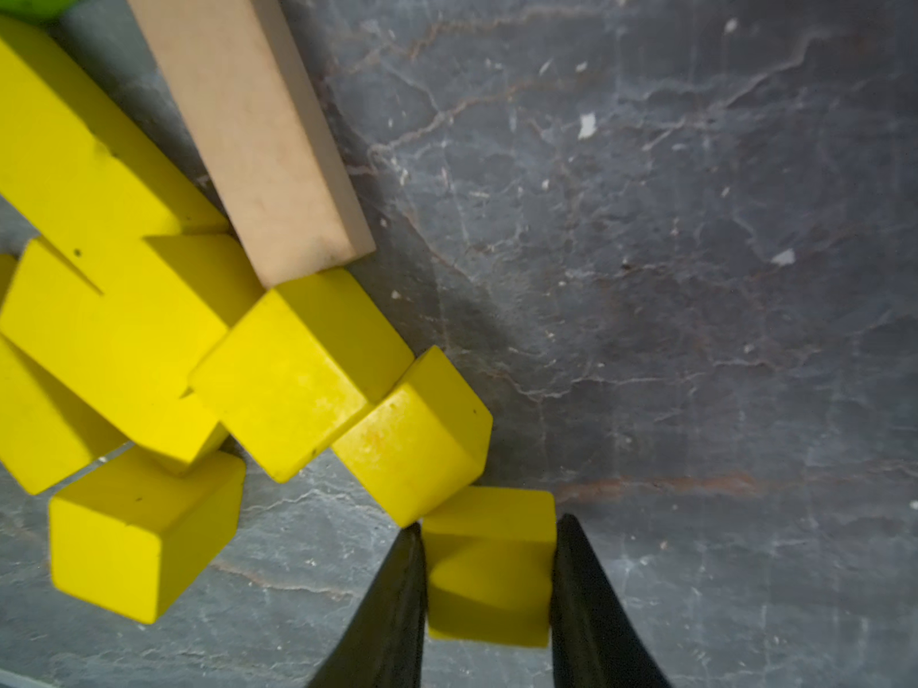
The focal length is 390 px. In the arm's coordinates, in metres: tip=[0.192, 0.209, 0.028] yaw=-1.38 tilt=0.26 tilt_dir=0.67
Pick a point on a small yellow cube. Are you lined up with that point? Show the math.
Small yellow cube: pixel (489, 572)
Spot straight below the gripper: (484, 552)
Gap right in the image ≈ 0.003 m
Gap up in the image ≈ 0.004 m
Image right, in the arm's axes = (cos(yaw), sin(yaw)) = (cos(-1.38), sin(-1.38)) = (0.190, -0.982)
Image up, in the arm's axes = (-sin(yaw), cos(yaw)) = (0.982, 0.190)
Move = gap right * image right + gap up * image up = 0.003 * (0.190, -0.982) + 0.004 * (0.982, 0.190) = (0.004, -0.002) m
Target = tip + move = (0.192, 0.209) + (0.004, -0.002) = (0.196, 0.207) m
Length of the move = sqrt(0.004^2 + (-0.002)^2) = 0.004 m
Lined up (within 0.02 m)? 0.004 < 0.02, so yes
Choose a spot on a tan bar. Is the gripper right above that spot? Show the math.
Tan bar: pixel (256, 131)
Spot straight below the gripper: (484, 552)
Gap right in the image ≈ -0.049 m
Gap up in the image ≈ 0.091 m
Image right, in the arm's axes = (cos(yaw), sin(yaw)) = (cos(-1.38), sin(-1.38)) = (0.190, -0.982)
Image up, in the arm's axes = (-sin(yaw), cos(yaw)) = (0.982, 0.190)
Move = gap right * image right + gap up * image up = -0.049 * (0.190, -0.982) + 0.091 * (0.982, 0.190) = (0.080, 0.065) m
Target = tip + move = (0.192, 0.209) + (0.080, 0.065) = (0.272, 0.274) m
Length of the move = sqrt(0.080^2 + 0.065^2) = 0.103 m
Lined up (within 0.02 m)? 0.103 >= 0.02, so no
